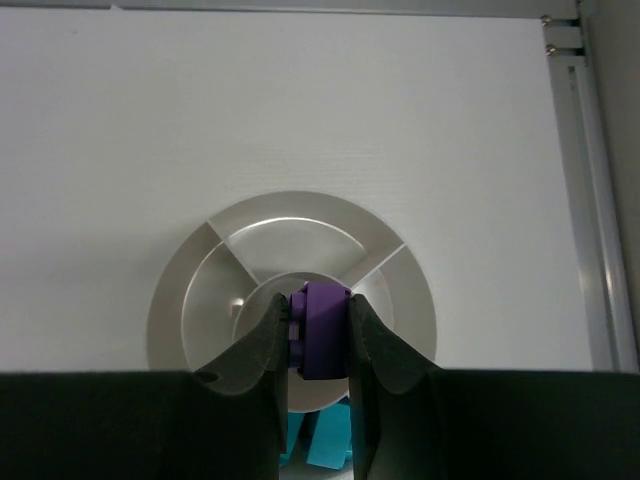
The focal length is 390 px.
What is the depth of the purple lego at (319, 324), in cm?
12.6
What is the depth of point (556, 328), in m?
0.320
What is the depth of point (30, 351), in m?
0.259
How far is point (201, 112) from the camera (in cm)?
29.4
